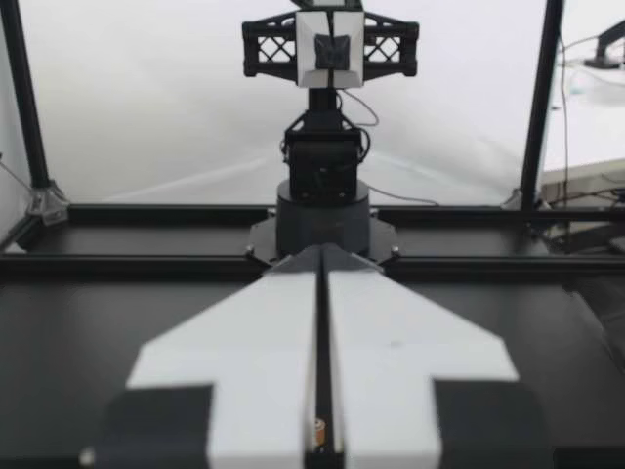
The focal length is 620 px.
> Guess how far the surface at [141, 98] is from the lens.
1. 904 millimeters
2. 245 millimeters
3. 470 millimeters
1
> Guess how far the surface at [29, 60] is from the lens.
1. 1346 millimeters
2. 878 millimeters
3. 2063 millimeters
2
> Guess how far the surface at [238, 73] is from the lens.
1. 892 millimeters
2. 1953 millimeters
1
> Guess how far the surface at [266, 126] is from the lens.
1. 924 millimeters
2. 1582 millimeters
1
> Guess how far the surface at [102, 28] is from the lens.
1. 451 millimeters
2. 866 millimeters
2
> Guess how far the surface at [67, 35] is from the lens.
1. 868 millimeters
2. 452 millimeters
1
